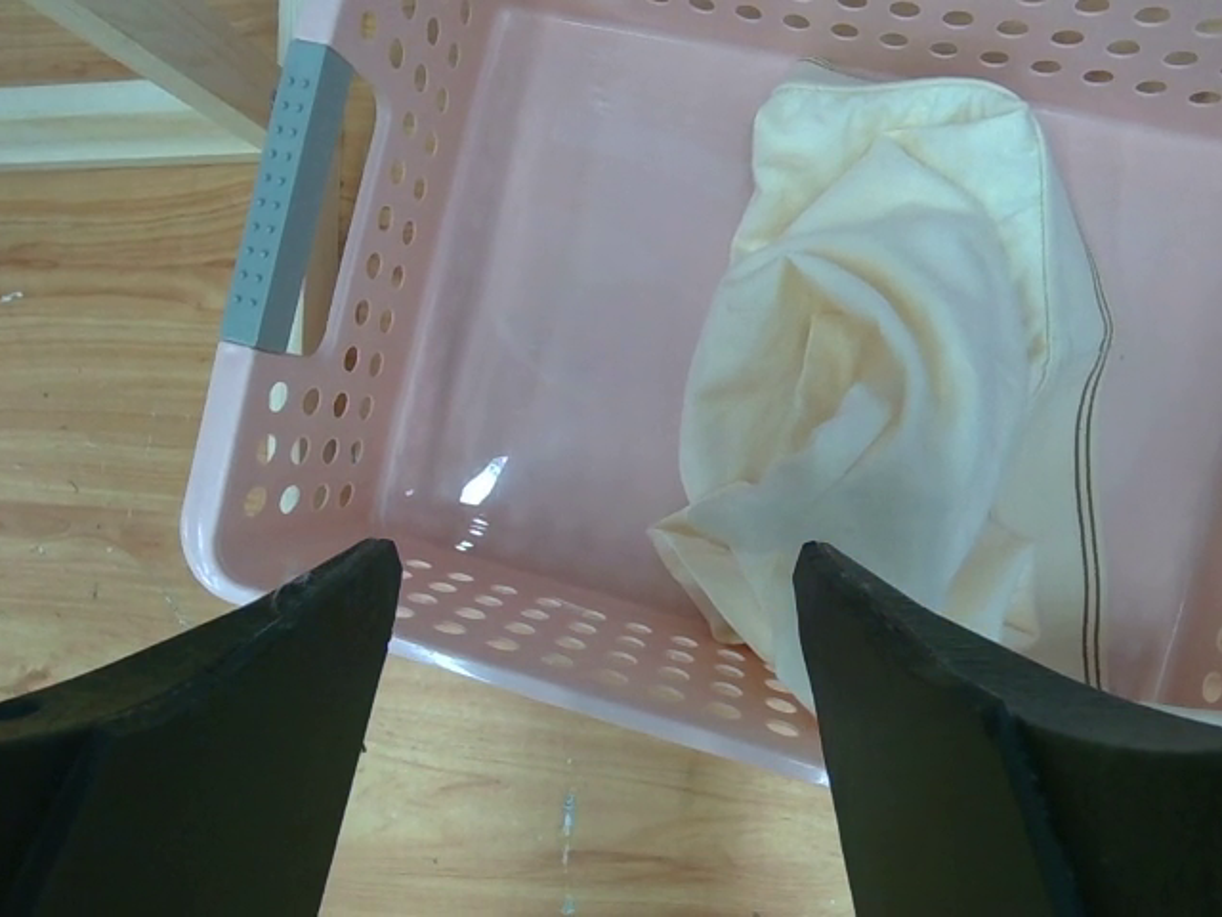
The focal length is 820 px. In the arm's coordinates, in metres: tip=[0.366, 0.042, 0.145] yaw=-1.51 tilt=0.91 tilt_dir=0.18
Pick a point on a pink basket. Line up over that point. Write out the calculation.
Pink basket: pixel (457, 289)
Where the gripper would land: (661, 527)
Error right in the image ≈ -0.073 m
Error up in the image ≈ 0.081 m
Image right, in the arm's axes = (cos(yaw), sin(yaw)) = (cos(-1.51), sin(-1.51)) = (0.061, -0.998)
Image up, in the arm's axes = (-sin(yaw), cos(yaw)) = (0.998, 0.061)
Move = error right × image right + error up × image up = -0.073 × (0.061, -0.998) + 0.081 × (0.998, 0.061) = (0.076, 0.078) m
Goal = tip + move = (0.366, 0.042) + (0.076, 0.078) = (0.442, 0.120) m
Distance to move = √(0.076² + 0.078²) = 0.109 m
Lined up already (within 0.02 m)? 0.109 ≥ 0.02, so no
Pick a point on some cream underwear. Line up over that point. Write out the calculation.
Cream underwear: pixel (875, 381)
Where the gripper would land: (661, 527)
Error right in the image ≈ 0.055 m
Error up in the image ≈ 0.037 m
Image right, in the arm's axes = (cos(yaw), sin(yaw)) = (cos(-1.51), sin(-1.51)) = (0.061, -0.998)
Image up, in the arm's axes = (-sin(yaw), cos(yaw)) = (0.998, 0.061)
Move = error right × image right + error up × image up = 0.055 × (0.061, -0.998) + 0.037 × (0.998, 0.061) = (0.040, -0.053) m
Goal = tip + move = (0.366, 0.042) + (0.040, -0.053) = (0.406, -0.011) m
Distance to move = √(0.040² + (-0.053)²) = 0.066 m
Lined up already (within 0.02 m)? 0.066 ≥ 0.02, so no
